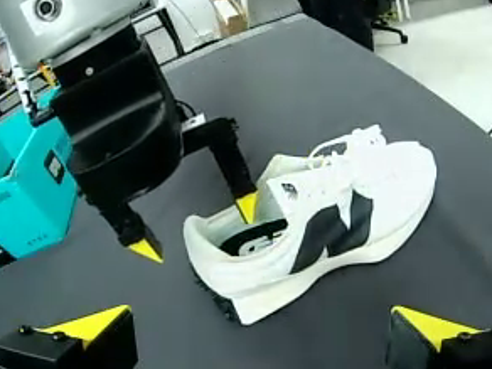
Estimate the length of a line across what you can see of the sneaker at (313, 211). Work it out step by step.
True size: about 12.2 cm
Endpoints: (287, 157), (340, 266)
Size in the image = sqrt((340 - 287)^2 + (266 - 157)^2) = 121 px
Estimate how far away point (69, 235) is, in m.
0.554
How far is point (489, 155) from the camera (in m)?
0.409
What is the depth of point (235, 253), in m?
0.361
